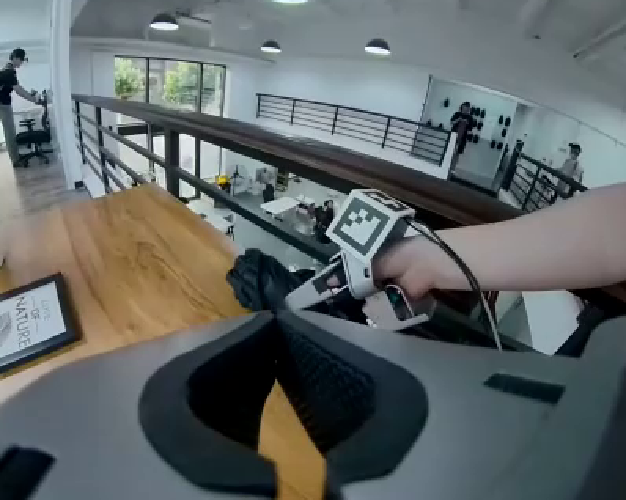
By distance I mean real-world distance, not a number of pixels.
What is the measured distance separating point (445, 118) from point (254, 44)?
5.688m

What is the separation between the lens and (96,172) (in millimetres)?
1728

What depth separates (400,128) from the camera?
5.696 m

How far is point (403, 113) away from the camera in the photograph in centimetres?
554.7

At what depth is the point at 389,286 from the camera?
301 mm

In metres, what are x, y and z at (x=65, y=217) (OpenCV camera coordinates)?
(-0.615, -0.049, 0.398)

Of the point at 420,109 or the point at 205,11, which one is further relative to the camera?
the point at 420,109

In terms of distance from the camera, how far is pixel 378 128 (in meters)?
5.913

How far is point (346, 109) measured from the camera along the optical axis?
596.8 centimetres

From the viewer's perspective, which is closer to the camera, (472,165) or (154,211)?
(154,211)

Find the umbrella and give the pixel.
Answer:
(255, 277)

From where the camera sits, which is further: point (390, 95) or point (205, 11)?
point (390, 95)

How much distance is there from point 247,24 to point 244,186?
504.6 cm

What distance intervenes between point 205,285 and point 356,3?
6.344 metres

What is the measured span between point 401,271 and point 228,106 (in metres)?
7.835

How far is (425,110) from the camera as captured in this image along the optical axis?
556.6 centimetres

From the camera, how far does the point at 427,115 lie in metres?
5.783

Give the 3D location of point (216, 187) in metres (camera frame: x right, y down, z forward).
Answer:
(-0.316, -0.199, 0.712)
